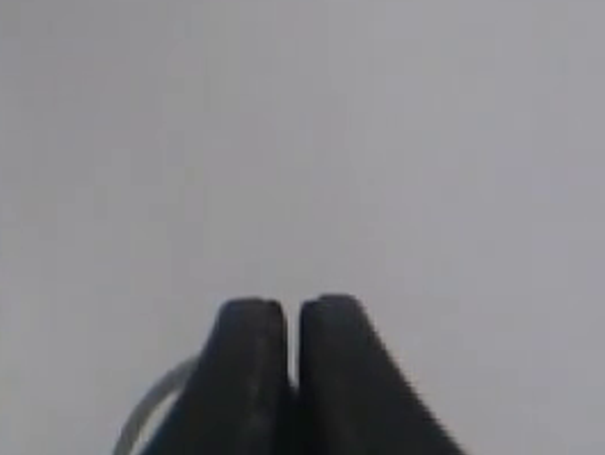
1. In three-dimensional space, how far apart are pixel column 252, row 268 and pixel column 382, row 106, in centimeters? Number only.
19
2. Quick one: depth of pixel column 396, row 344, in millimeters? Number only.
733
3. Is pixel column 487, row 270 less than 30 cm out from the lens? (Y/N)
N
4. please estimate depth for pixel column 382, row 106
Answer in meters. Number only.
0.72
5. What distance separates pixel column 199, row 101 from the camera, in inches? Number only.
35
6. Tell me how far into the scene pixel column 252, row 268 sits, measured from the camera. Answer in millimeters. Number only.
849
